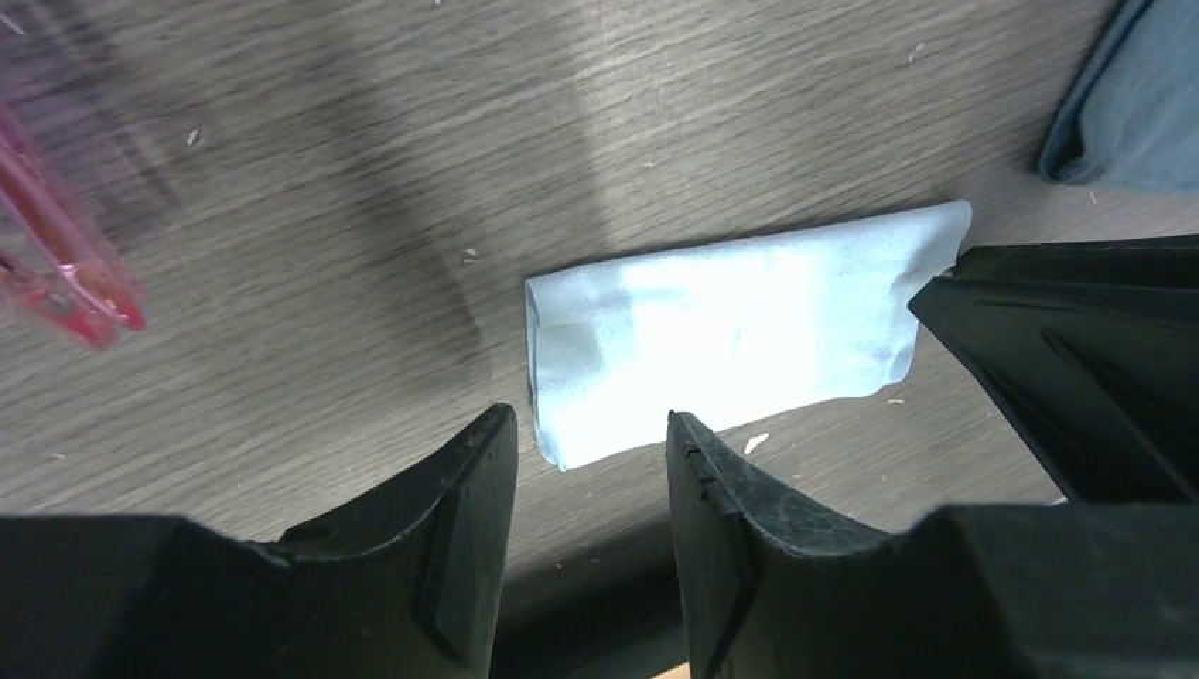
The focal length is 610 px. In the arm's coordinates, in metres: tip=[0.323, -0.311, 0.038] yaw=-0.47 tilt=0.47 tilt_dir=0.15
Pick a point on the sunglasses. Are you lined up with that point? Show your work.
Sunglasses: at (64, 248)
Going straight down, the gripper lands at: (562, 371)
Error right in the image ≈ -0.090 m
Error up in the image ≈ 0.053 m
Image right, in the arm's axes = (cos(yaw), sin(yaw)) = (cos(-0.47), sin(-0.47)) = (0.892, -0.453)
Image up, in the arm's axes = (-sin(yaw), cos(yaw)) = (0.453, 0.892)
Move = error right · image right + error up · image up = -0.090 · (0.892, -0.453) + 0.053 · (0.453, 0.892) = (-0.056, 0.088) m
Target = tip + move = (0.323, -0.311) + (-0.056, 0.088) = (0.267, -0.223) m
Distance to move = √((-0.056)² + 0.088²) = 0.104 m
Lined up (within 0.02 m)? 0.104 ≥ 0.02, so no
